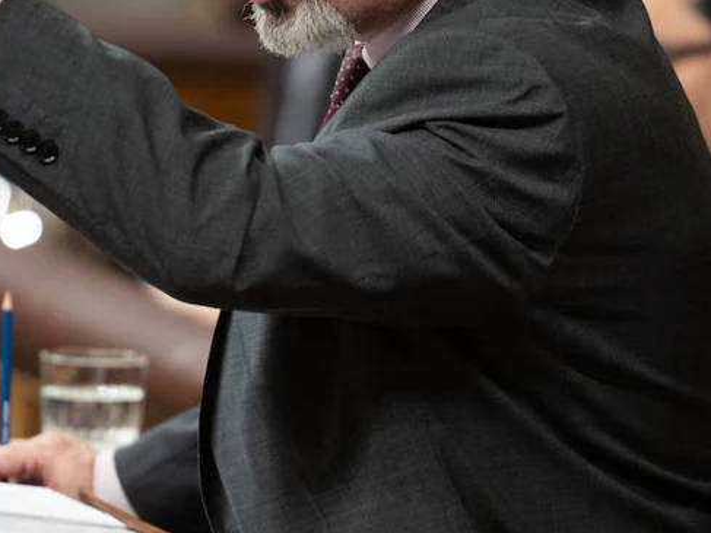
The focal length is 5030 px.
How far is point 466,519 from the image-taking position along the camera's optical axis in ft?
10.7

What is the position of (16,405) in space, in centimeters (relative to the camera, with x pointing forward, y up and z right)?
(588, -16, -40)

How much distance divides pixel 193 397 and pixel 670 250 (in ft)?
5.38

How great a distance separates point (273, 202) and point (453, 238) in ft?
0.37

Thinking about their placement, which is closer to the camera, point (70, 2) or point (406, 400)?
point (406, 400)

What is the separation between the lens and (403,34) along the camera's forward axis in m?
3.41

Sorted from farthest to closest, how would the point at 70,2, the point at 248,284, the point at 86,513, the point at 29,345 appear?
the point at 70,2, the point at 29,345, the point at 86,513, the point at 248,284

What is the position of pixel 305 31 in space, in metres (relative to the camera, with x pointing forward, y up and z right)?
(3.36, 0.16, -0.03)

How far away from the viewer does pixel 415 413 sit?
3.27 meters

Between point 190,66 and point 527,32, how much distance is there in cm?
889

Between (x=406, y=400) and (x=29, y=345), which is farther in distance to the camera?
(x=29, y=345)

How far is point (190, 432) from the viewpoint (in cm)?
396

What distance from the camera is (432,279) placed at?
3.03 meters

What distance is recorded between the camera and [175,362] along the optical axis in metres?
5.06

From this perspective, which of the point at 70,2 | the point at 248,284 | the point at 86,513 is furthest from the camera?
the point at 70,2

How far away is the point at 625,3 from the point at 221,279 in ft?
1.81

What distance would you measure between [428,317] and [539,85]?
17 cm

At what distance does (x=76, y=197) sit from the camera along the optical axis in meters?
3.02

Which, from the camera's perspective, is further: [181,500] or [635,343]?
[181,500]

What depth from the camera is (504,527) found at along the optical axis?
330 cm

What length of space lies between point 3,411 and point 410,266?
126 cm

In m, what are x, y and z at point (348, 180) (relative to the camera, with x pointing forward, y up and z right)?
(3.03, 0.05, 0.00)

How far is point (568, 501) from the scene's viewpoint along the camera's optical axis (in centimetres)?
332
